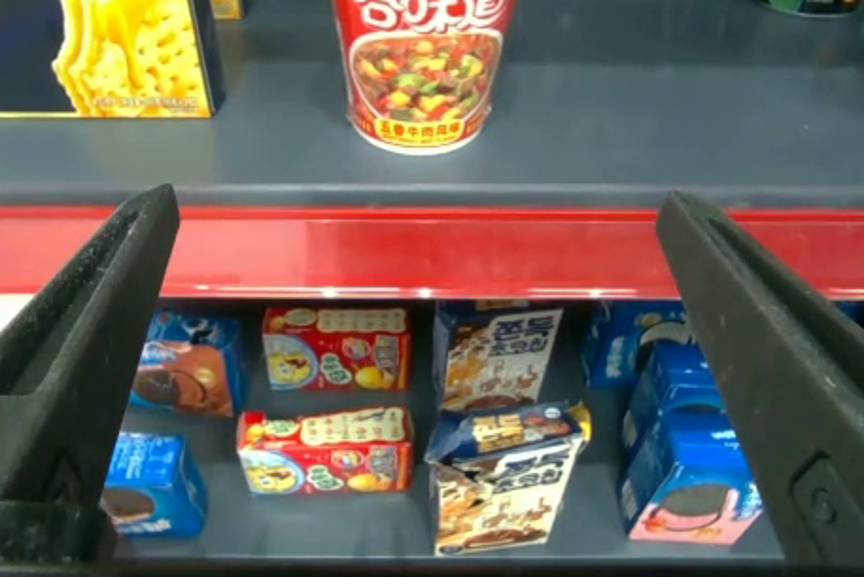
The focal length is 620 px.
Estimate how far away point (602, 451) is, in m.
0.619
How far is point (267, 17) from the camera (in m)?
0.392
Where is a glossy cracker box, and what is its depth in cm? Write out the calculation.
Location: (337, 349)
Endpoints: (265, 348), (409, 348)
Size in pixels = 409 - 265 = 144 px
Actual size ≈ 14.7 cm
Depth = focal length * actual size / size in pixels = 620 * 14.7 / 144 = 63.3 cm
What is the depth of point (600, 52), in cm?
37.1
